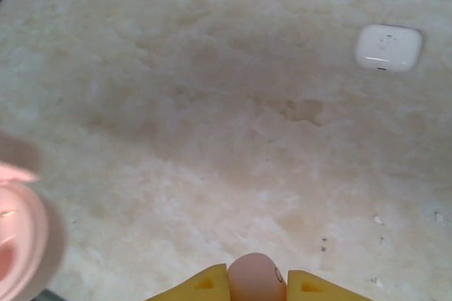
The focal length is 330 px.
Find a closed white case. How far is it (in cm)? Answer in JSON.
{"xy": [389, 46], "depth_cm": 31.3}
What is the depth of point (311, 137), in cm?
33.2
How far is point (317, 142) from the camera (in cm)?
32.9
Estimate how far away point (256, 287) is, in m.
0.081
